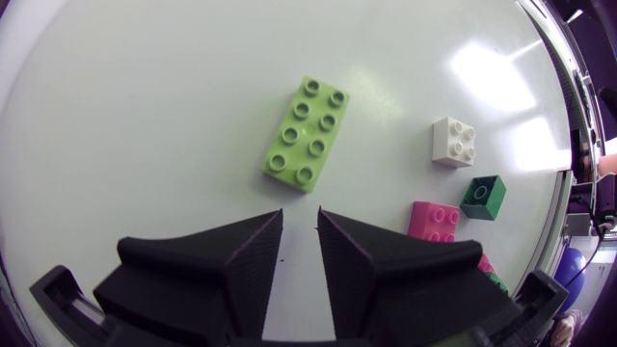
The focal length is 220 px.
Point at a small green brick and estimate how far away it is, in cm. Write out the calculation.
Pixel: (303, 141)
Edges: (282, 122), (332, 145)
Apparent span = sqrt((332 - 282)^2 + (145 - 122)^2) = 55 px
True span: about 3.1 cm
Depth = focal length * true span / apparent span = 220 * 3.1 / 55 = 12.4 cm
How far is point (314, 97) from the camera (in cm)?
12.5
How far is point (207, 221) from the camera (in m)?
0.13
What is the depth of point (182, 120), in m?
0.14
